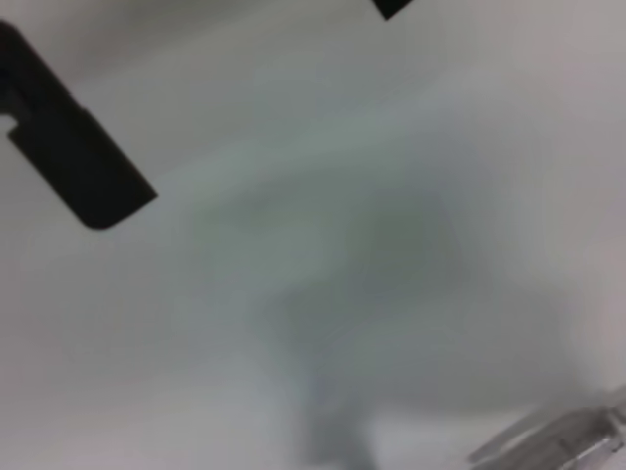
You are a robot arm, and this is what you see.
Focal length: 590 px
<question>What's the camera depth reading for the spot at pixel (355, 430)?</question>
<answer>193 mm</answer>
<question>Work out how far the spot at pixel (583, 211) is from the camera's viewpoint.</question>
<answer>189 mm</answer>
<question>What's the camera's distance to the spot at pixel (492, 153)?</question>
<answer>189 mm</answer>
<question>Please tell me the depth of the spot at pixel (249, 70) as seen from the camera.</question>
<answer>190 mm</answer>
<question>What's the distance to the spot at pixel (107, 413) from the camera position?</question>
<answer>195 mm</answer>
